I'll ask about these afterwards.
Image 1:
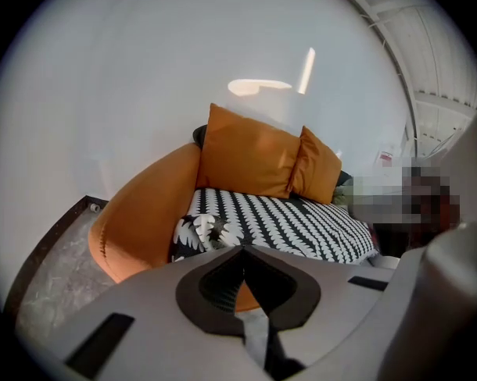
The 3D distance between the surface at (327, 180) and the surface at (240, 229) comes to 66.1 cm.
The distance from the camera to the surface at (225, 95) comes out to 53.6 cm.
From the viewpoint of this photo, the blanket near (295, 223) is 43.7 cm away.
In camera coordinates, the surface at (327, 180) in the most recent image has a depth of 64.8 cm.
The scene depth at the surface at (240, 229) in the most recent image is 34.9 cm.
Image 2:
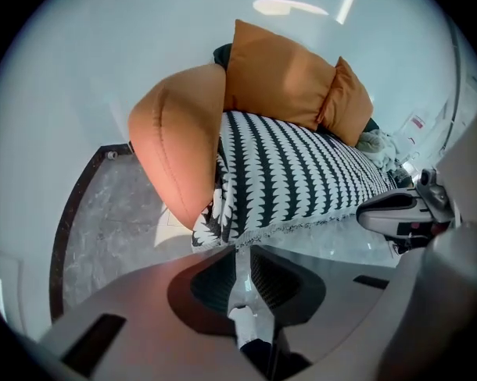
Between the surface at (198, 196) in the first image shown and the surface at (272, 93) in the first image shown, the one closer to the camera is the surface at (198, 196) in the first image shown.
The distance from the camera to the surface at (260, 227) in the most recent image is 25.9 cm.
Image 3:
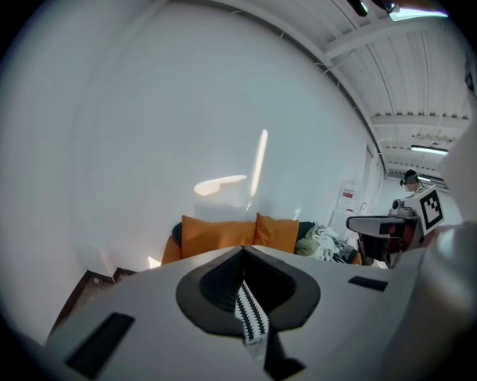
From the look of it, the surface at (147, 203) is 66.3 cm from the camera.
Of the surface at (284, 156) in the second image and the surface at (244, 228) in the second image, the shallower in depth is the surface at (244, 228) in the second image.
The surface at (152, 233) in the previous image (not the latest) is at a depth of 45.4 cm.
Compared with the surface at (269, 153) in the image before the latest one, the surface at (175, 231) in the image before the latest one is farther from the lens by 17.7 cm.
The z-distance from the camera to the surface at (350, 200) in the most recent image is 130.5 cm.
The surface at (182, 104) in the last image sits 61.4 cm from the camera.
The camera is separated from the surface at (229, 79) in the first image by 49.3 cm.
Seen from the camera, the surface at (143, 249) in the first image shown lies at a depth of 11.2 cm.
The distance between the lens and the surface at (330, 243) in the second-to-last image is 56.5 cm.
